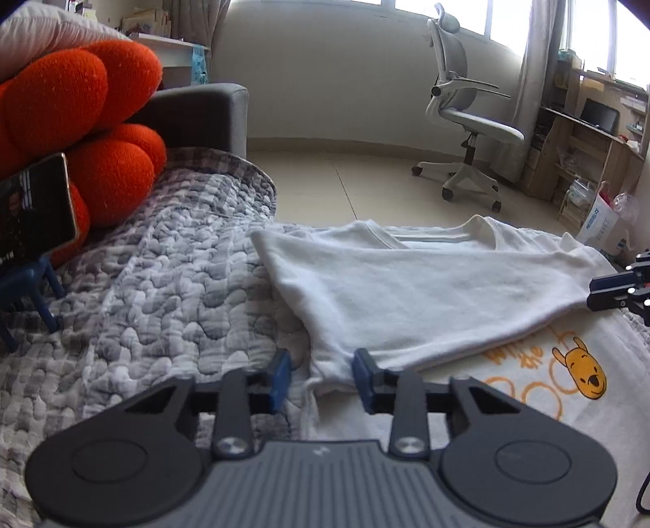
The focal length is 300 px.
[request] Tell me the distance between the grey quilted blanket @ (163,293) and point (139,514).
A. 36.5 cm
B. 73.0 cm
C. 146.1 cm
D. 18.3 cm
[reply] D
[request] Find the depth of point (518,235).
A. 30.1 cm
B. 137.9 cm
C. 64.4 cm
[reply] A
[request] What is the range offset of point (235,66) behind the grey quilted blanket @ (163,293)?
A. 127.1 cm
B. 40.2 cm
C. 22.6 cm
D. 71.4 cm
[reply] A
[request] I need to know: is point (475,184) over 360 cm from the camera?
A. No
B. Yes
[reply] A
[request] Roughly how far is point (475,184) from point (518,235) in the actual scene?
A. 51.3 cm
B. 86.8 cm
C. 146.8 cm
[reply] C
